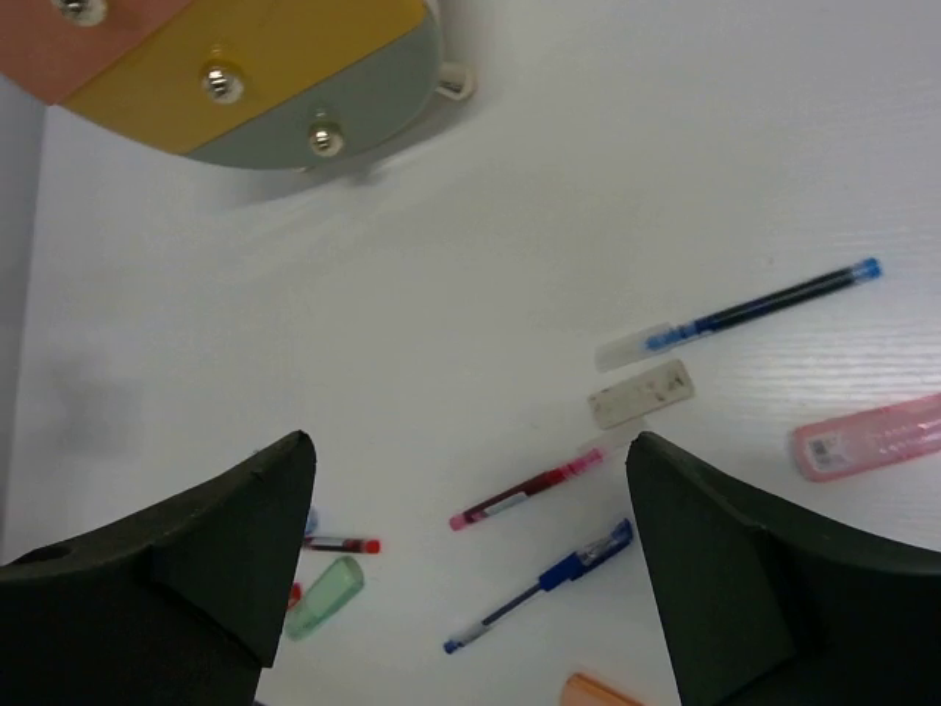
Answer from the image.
the blue pen at column 644, row 344 separation from fingertips: 19.8 cm
sideways alignment to the orange-yellow drawer at column 283, row 44: left: 10.0 cm
gripper approach offset of the orange-yellow drawer at column 283, row 44: 24.7 cm
